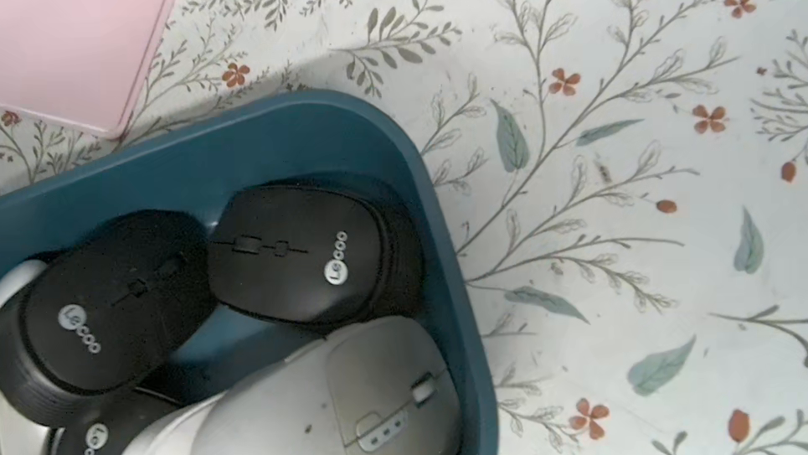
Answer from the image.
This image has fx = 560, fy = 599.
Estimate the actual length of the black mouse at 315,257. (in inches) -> 3.6 in.
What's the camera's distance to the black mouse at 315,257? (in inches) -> It's 8.9 in away.
